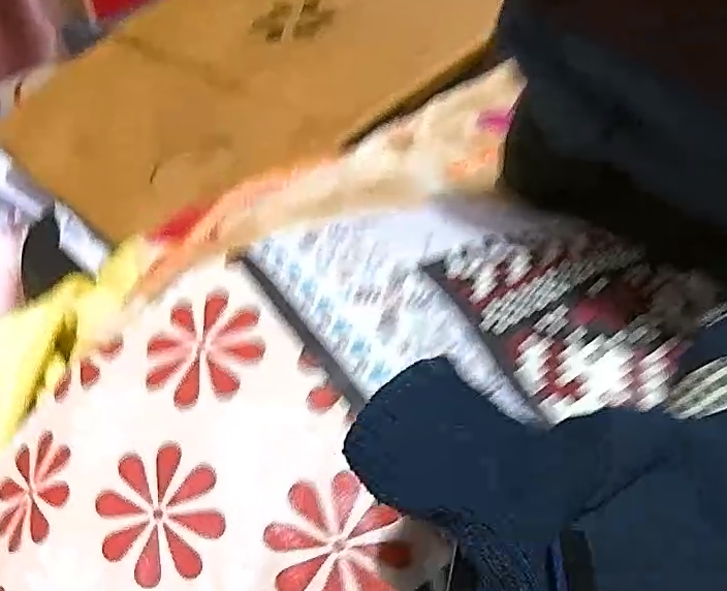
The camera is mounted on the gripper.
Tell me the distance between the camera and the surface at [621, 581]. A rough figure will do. The depth is 12 cm.
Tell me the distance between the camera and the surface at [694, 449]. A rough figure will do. The depth is 14 cm.
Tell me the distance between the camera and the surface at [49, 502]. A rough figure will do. The depth is 17 cm.
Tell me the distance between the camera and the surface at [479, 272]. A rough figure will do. The depth is 21 cm.
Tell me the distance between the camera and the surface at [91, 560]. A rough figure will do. The depth is 16 cm.
